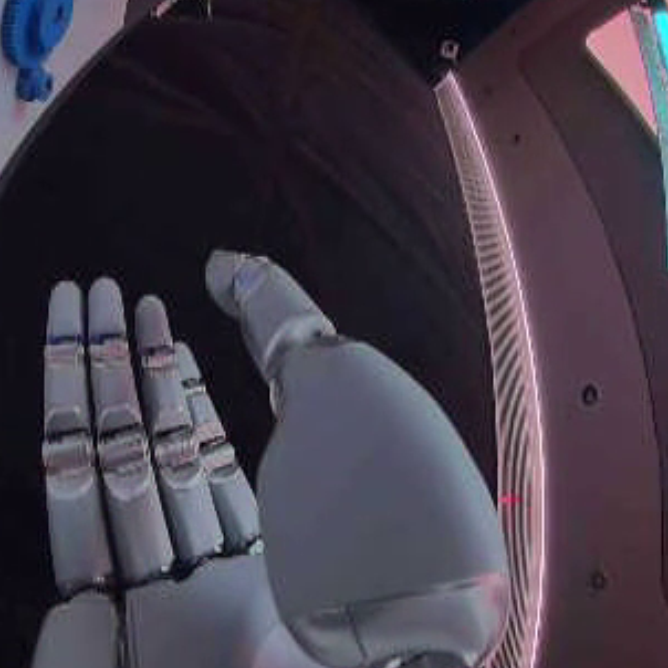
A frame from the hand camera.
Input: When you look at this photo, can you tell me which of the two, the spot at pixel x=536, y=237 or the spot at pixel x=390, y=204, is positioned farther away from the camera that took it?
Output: The spot at pixel x=536, y=237
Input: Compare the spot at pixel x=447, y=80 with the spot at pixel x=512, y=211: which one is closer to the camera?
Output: The spot at pixel x=512, y=211
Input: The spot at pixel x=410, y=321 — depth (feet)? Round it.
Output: 4 ft
